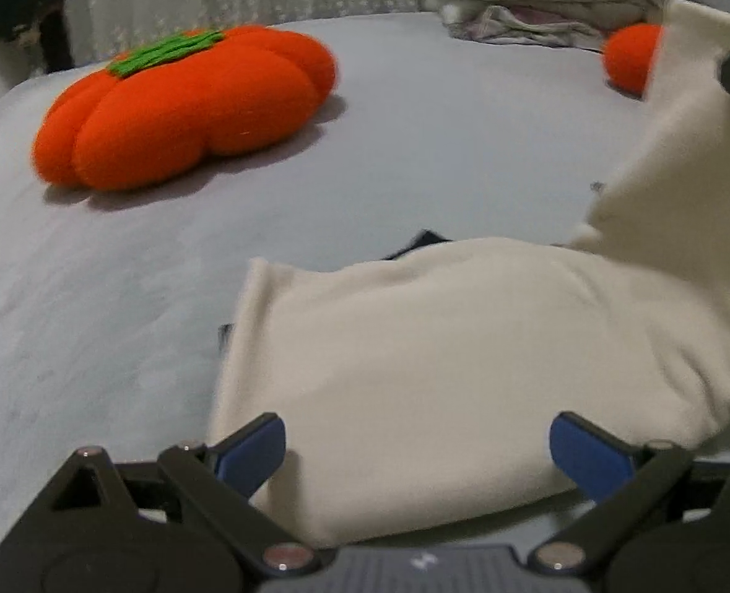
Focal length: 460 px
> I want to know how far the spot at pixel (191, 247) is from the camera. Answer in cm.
32.7cm
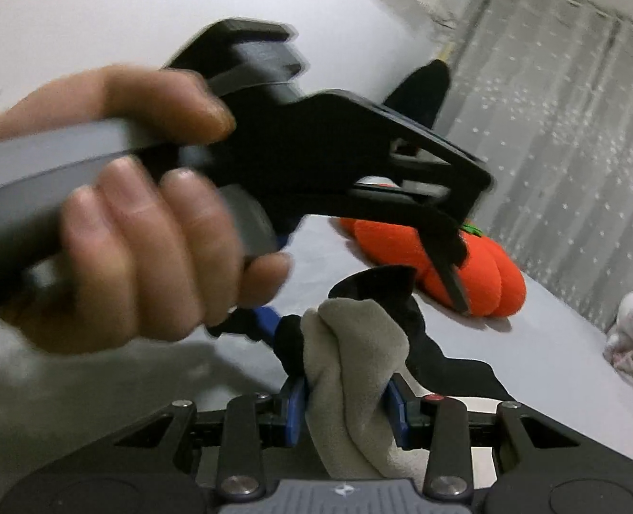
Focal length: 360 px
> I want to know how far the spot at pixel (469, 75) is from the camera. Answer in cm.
234.1cm
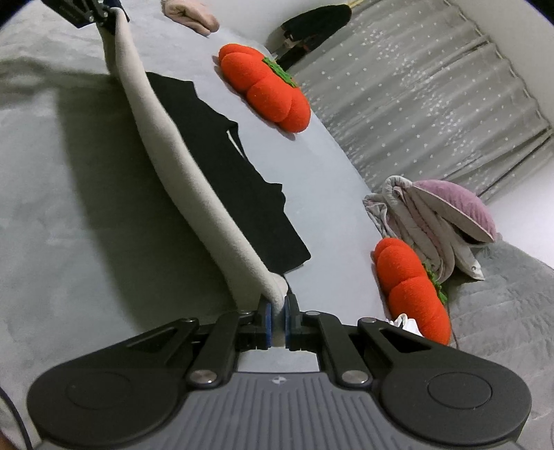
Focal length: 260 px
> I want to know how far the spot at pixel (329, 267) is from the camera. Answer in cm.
47.0cm
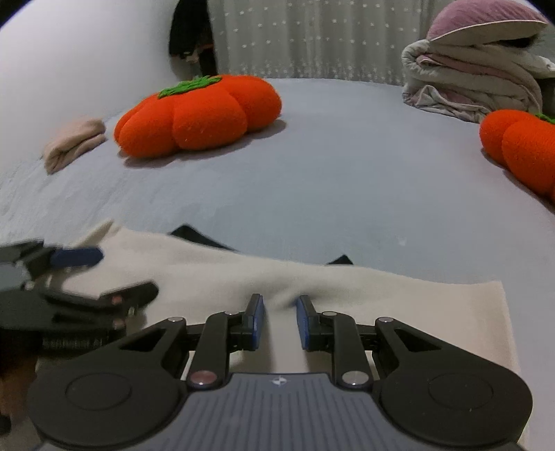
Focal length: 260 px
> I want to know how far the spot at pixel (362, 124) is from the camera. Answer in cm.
49.3cm
